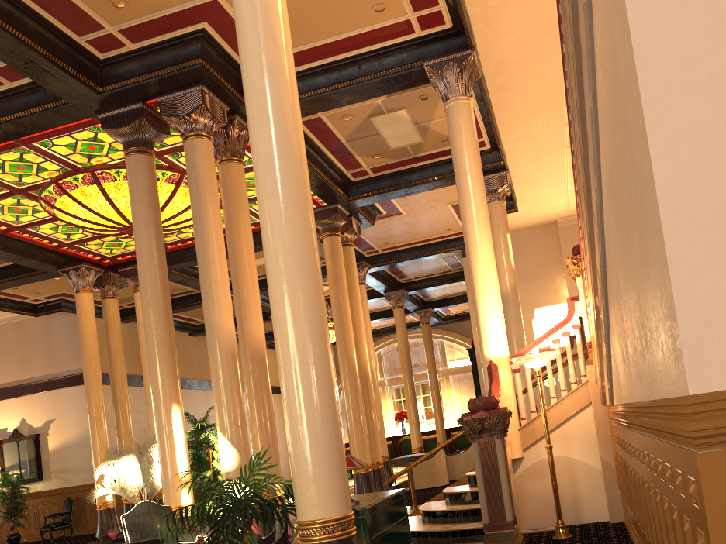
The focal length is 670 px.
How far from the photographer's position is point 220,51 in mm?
8691

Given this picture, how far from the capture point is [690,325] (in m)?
2.30

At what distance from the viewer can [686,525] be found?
260cm

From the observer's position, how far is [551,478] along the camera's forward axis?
6917 millimetres

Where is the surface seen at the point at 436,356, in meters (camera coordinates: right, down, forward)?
(3.27, 3.67, 29.44)

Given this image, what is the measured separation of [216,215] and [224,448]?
9.36ft

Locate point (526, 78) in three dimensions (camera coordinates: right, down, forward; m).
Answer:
(2.40, -2.83, 10.50)

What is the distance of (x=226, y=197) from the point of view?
9514mm

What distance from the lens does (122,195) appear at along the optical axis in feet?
37.7

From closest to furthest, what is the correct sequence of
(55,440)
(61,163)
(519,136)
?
(61,163) < (519,136) < (55,440)

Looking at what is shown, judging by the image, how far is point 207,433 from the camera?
8624 millimetres

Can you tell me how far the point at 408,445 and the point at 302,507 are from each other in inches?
902

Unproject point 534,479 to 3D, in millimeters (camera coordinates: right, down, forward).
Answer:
(2089, 2459, 7686)

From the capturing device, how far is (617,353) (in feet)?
16.7

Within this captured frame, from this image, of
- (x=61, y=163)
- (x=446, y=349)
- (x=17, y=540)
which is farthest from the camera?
(x=446, y=349)

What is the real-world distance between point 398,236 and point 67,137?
8.40m

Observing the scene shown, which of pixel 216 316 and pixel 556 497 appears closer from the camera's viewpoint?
pixel 556 497

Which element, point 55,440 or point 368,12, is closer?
point 368,12

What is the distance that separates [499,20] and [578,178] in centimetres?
428

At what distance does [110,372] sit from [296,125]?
1215cm

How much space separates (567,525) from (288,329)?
5.06 meters

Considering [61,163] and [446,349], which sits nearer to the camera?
[61,163]

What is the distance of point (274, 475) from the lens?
168 inches
